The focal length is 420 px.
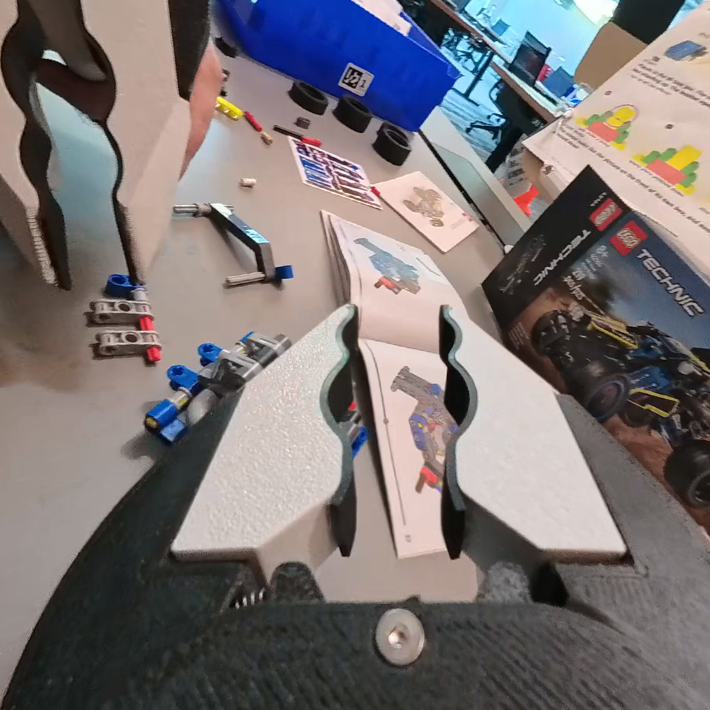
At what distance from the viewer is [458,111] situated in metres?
4.79

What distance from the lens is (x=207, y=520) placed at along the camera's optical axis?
70mm

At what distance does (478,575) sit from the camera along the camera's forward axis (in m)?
0.20

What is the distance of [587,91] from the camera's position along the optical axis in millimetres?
1730

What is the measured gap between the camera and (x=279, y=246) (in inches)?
11.43

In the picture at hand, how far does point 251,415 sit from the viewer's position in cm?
9.0

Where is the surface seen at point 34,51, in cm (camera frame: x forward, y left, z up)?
(14.7, 10.3, 10.0)

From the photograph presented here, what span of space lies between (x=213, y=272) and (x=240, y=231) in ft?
0.11

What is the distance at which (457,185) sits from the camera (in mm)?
587

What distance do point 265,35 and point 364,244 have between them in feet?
1.03

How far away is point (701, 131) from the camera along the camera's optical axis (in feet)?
1.18

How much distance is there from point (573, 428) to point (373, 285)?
0.22 meters

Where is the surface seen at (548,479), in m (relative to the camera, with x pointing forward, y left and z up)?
(0.070, -0.034, -0.022)

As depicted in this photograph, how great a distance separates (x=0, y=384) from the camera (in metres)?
0.16

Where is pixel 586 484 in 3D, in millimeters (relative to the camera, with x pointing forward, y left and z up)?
(69, -41, -23)
